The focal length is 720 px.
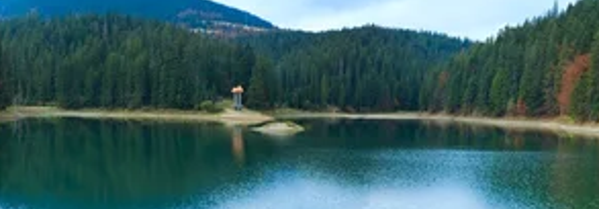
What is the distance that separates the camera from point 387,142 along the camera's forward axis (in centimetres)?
6479

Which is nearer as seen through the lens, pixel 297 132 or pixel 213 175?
pixel 213 175

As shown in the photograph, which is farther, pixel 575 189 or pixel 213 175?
pixel 213 175

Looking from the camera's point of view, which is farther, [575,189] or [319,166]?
[319,166]

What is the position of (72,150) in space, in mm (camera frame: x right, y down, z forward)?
(-15984, 3318, 52155)

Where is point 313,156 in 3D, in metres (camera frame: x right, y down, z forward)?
(1.02, 3.53, 48.26)

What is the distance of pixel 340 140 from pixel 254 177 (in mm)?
31084

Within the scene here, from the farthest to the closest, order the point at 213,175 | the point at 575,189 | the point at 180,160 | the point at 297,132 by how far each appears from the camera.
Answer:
the point at 297,132, the point at 180,160, the point at 213,175, the point at 575,189

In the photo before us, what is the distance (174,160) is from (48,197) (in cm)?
1601

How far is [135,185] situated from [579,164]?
24840mm

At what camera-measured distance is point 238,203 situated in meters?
27.5

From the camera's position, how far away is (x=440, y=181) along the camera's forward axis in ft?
115

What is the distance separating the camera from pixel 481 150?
53.6 m

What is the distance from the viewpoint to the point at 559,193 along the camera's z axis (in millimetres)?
29189

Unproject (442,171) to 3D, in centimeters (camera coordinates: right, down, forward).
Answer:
(804, 373, 3953)

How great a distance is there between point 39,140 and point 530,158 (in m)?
39.9

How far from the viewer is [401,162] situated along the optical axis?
44.4 meters

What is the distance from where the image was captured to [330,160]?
45519 mm

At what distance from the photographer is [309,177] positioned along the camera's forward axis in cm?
3674

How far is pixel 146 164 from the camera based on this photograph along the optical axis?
42402 mm

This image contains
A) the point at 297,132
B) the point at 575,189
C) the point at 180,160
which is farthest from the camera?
the point at 297,132

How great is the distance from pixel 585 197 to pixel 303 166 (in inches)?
697

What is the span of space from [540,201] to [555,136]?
4679cm
